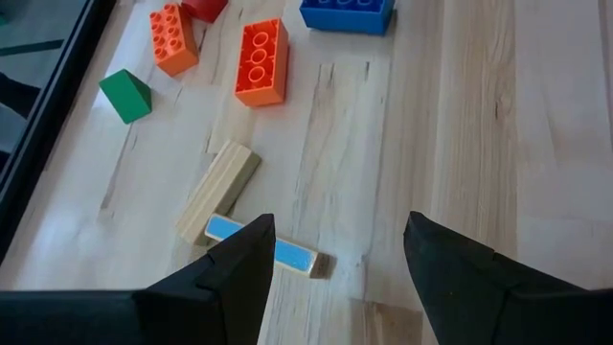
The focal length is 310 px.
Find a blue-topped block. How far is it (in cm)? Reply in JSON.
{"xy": [287, 254], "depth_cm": 17.3}
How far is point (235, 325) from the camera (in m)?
0.067
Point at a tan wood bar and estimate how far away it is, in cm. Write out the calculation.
Position in the image: (215, 192)
Edge pixels: (186, 242), (246, 146)
Size in the image = sqrt((246 - 186)^2 + (242 - 146)^2) = 113 px
Real size: about 7.6 cm
Depth = focal length * real size / size in the image = 310 * 7.6 / 113 = 20.8 cm
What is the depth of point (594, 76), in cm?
17.7
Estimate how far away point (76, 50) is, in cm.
33.0
